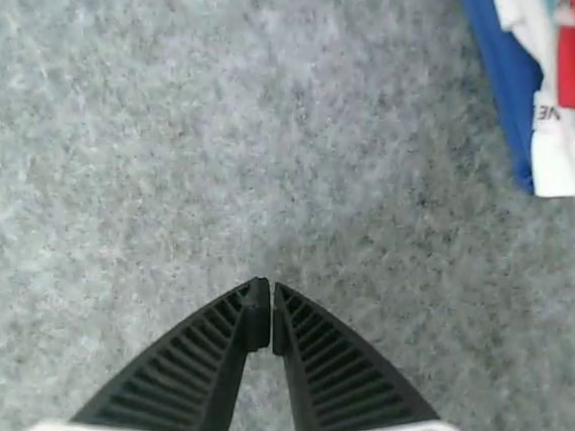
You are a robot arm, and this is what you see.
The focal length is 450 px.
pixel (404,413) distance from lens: 84 mm
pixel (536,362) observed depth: 128 mm
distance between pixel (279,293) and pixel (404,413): 48 mm
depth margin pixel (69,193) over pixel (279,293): 24 mm
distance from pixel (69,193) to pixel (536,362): 149 mm
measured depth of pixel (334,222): 136 mm
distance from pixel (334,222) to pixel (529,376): 71 mm
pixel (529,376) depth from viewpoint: 128 mm
